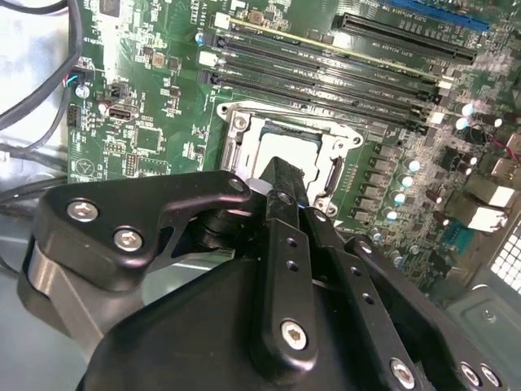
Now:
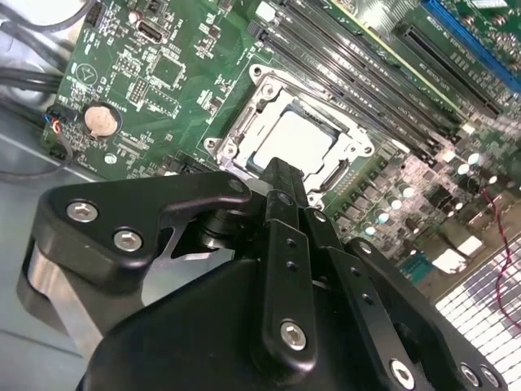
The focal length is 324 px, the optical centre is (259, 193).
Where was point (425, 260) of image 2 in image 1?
[463, 225]
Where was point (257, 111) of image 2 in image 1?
[237, 144]
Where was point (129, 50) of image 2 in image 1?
[111, 134]
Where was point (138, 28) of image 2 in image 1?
[109, 115]
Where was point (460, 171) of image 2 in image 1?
[459, 126]
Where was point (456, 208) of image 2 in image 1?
[471, 163]
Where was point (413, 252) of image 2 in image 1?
[445, 222]
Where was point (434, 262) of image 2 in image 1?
[470, 226]
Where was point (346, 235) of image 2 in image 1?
[370, 228]
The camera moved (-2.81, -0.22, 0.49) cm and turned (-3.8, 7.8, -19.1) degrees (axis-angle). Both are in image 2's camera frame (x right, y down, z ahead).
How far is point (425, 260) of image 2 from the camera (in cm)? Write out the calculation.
In image 1: (463, 225)
Lens distortion: small
Without the rotation = (463, 225) rotated by (3.8, -7.8, 19.1) degrees = (389, 255)
Shift in x = 389 − 425 = -36 px
Pixels from centre = 389 − 259 = 130 px
Depth = (focal length × move right − pixels from centre × move ahead) ÷ shift = (324 × (-2.81) − 130 × 0.49) ÷ (-36) = (-910.44 − 63.7) ÷ (-36) = -974.14 ÷ (-36) = 27.1 cm
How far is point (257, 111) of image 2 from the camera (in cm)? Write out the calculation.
In image 1: (237, 144)
Lens distortion: small
Without the rotation = (237, 144) rotated by (3.8, -7.8, 19.1) degrees = (214, 109)
Shift in x = 214 − 257 = -43 px
Pixels from centre = 214 − 259 = -45 px
Depth = (focal length × move right − pixels from centre × move ahead) ÷ shift = (324 × (-2.81) − (-45) × 0.49) ÷ (-43) = (-910.44 − (-22.05)) ÷ (-43) = -888.39 ÷ (-43) = 20.7 cm
